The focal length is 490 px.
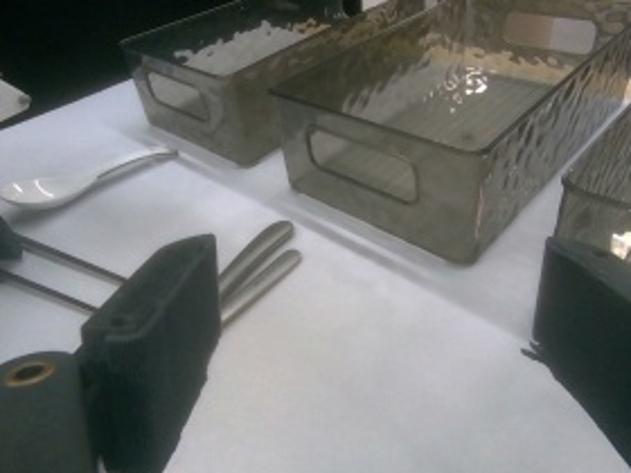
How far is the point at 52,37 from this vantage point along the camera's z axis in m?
0.647

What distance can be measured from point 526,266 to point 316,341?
126 millimetres

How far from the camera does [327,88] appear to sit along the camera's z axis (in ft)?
1.167

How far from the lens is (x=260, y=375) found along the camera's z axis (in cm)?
24.1

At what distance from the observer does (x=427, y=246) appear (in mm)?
288

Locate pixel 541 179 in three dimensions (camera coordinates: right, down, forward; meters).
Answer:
(0.147, -0.037, 0.312)

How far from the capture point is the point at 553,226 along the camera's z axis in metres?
0.297

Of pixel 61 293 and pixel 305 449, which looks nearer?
pixel 305 449

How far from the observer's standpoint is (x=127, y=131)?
46.7cm

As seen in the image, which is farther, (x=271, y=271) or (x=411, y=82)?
(x=411, y=82)

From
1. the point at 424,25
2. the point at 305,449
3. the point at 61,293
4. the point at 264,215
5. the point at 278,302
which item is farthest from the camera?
the point at 424,25

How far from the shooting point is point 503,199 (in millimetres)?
272

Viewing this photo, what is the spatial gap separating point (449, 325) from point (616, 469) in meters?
0.091

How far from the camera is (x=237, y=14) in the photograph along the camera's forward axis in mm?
503

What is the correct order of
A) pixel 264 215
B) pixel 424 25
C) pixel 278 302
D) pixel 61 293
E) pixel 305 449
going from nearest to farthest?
pixel 305 449 → pixel 278 302 → pixel 61 293 → pixel 264 215 → pixel 424 25

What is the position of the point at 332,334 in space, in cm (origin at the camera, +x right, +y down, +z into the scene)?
(0.9, 5.1, 25.4)

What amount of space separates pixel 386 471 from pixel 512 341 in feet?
0.296

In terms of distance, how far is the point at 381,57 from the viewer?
0.386 meters

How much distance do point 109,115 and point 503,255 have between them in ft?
1.339

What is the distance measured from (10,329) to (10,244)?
67 millimetres

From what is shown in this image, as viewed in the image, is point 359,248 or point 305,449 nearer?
point 305,449

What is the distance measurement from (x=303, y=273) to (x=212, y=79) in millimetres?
159

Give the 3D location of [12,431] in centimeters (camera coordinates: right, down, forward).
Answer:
(-3.3, 2.1, 5.4)
